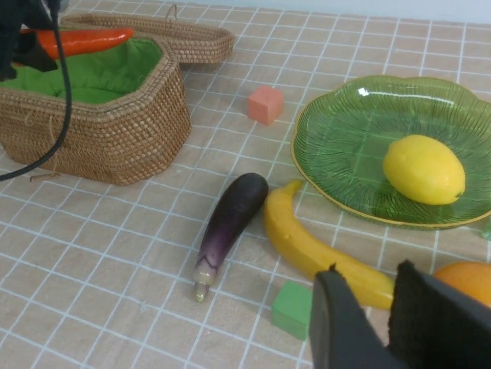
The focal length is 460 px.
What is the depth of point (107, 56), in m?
0.64
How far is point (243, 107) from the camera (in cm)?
68.6
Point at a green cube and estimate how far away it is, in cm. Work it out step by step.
Position in the image: (291, 305)
Endpoints: (288, 332), (294, 282)
Size in the image = sqrt((294 - 288)**2 + (332 - 282)**2) = 50 px
Actual size ~ 4.8 cm
Distance from the camera = focal length * actual size / size in the image = 460 * 4.8 / 50 = 44.2 cm
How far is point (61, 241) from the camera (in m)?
0.57
